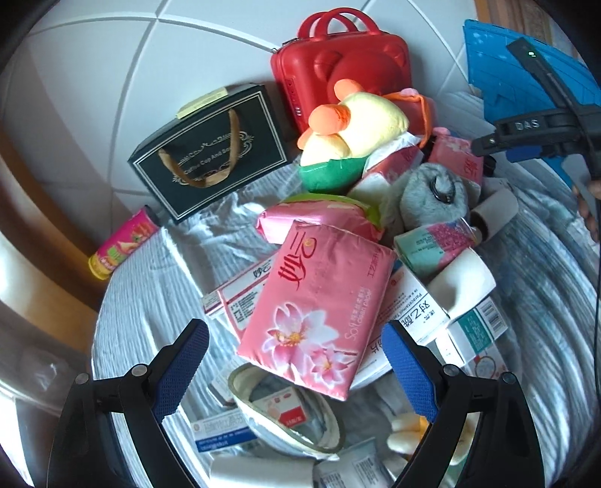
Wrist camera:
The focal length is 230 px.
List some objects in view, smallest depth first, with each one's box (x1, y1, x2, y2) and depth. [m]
1. yellow plush toy: [387, 413, 480, 465]; 0.136 m
2. teal and white box: [435, 297, 507, 367]; 0.139 m
3. pink tissue pack: [237, 221, 395, 400]; 0.145 m
4. white paper roll: [427, 249, 496, 321]; 0.146 m
5. beige tape roll: [228, 363, 344, 460]; 0.181 m
6. yellow plush toy: [298, 79, 409, 166]; 0.203 m
7. pink tissue pack: [347, 146, 424, 205]; 0.243 m
8. pink tissue pack: [256, 195, 383, 244]; 0.257 m
9. pink tissue pack: [429, 135, 483, 208]; 0.258 m
10. green gift box: [128, 84, 288, 222]; 0.364 m
11. pink snack canister: [88, 206, 160, 280]; 0.410 m

